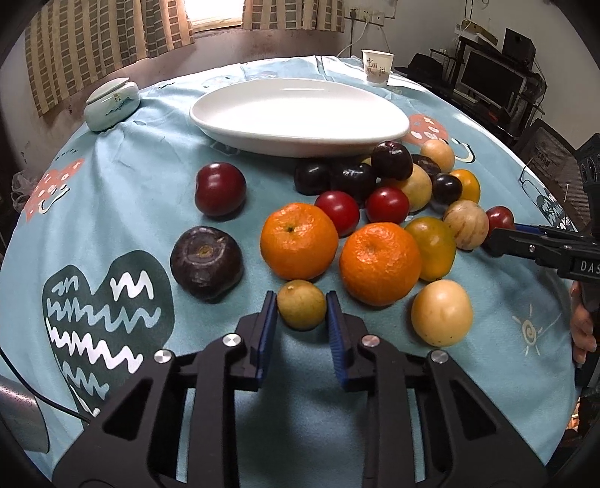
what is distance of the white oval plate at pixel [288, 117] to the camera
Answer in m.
0.263 m
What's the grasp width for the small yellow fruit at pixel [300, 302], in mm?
25 mm
